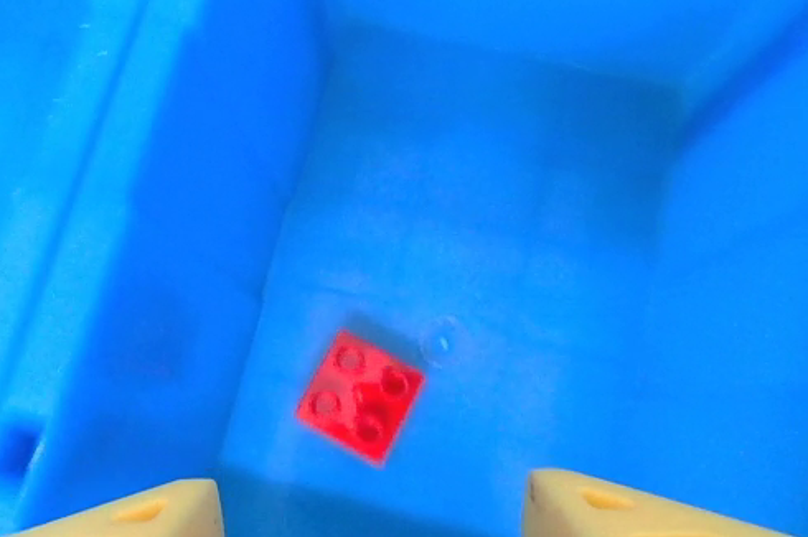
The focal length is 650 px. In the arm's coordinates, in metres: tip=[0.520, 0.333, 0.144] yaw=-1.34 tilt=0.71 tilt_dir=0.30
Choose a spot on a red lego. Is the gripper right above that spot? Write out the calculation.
Red lego: at (357, 401)
Where the gripper would land: (393, 468)
Gap right in the image ~ -0.011 m
Gap up in the image ~ 0.021 m
Image right, in the arm's axes = (cos(yaw), sin(yaw)) = (cos(-1.34), sin(-1.34)) = (0.229, -0.973)
Image up, in the arm's axes = (-sin(yaw), cos(yaw)) = (0.973, 0.229)
Move = gap right * image right + gap up * image up = -0.011 * (0.229, -0.973) + 0.021 * (0.973, 0.229) = (0.018, 0.016) m
New position = tip + move = (0.520, 0.333) + (0.018, 0.016) = (0.538, 0.349) m
Distance to move = sqrt(0.018**2 + 0.016**2) = 0.024 m
Lined up (within 0.02 m)? 0.024 >= 0.02, so no
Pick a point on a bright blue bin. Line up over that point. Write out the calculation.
Bright blue bin: at (536, 127)
Where the gripper would land: (393, 468)
Gap right in the image ~ 0.054 m
Gap up in the image ~ 0.116 m
Image right, in the arm's axes = (cos(yaw), sin(yaw)) = (cos(-1.34), sin(-1.34)) = (0.229, -0.973)
Image up, in the arm's axes = (-sin(yaw), cos(yaw)) = (0.973, 0.229)
Move = gap right * image right + gap up * image up = 0.054 * (0.229, -0.973) + 0.116 * (0.973, 0.229) = (0.125, -0.026) m
New position = tip + move = (0.520, 0.333) + (0.125, -0.026) = (0.645, 0.307) m
Distance to move = sqrt(0.125**2 + (-0.026)**2) = 0.128 m
Already lined up (within 0.02 m)? 0.128 >= 0.02, so no
